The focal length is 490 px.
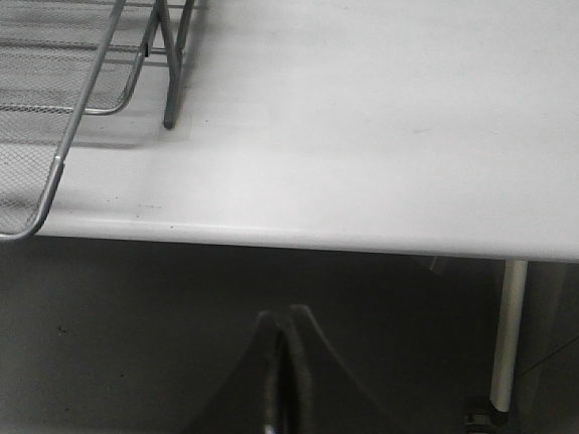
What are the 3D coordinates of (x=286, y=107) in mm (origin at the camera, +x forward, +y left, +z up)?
(500, 3, 111)

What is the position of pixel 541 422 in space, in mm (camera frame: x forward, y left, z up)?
(842, -417, -341)

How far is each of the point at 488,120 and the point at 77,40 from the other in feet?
1.43

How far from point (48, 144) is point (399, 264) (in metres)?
0.89

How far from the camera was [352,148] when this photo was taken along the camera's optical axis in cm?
47.3

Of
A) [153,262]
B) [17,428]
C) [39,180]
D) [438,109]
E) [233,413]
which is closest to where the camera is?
[233,413]

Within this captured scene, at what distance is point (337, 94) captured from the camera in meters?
0.51

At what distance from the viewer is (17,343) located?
1.11 meters

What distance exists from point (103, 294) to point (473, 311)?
2.813ft

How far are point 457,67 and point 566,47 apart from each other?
0.424 feet

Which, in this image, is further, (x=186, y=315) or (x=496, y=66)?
(x=186, y=315)

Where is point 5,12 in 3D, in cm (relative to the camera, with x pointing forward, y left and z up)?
(55.3, 31.9, 23.0)

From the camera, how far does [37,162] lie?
1.504 ft

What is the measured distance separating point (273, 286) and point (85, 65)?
2.455 ft

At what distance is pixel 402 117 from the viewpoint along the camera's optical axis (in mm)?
495

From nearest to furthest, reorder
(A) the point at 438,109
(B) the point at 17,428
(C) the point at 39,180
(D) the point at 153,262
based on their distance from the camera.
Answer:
(C) the point at 39,180, (A) the point at 438,109, (B) the point at 17,428, (D) the point at 153,262

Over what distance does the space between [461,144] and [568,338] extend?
44.8 centimetres

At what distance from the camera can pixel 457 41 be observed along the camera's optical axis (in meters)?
0.56

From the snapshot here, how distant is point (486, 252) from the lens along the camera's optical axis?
42.1 centimetres

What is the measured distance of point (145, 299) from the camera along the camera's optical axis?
1158mm

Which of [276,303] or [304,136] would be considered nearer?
[304,136]

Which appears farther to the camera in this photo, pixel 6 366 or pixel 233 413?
pixel 6 366

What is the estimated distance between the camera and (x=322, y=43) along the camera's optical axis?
21.71 inches
